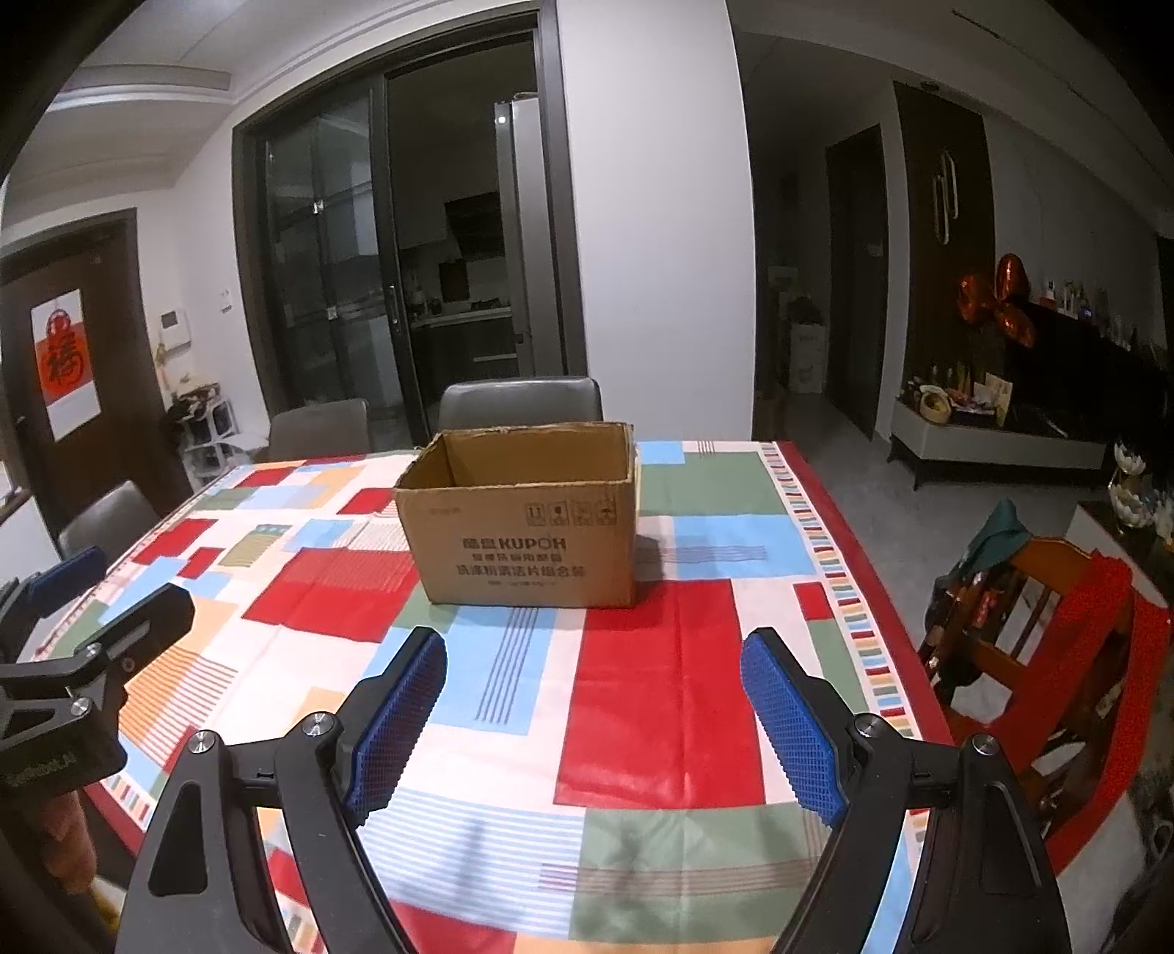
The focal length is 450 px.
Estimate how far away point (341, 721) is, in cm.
7.4
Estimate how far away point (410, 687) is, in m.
0.091
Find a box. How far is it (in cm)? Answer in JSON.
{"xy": [507, 514], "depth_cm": 40.8}
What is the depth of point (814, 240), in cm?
282.8
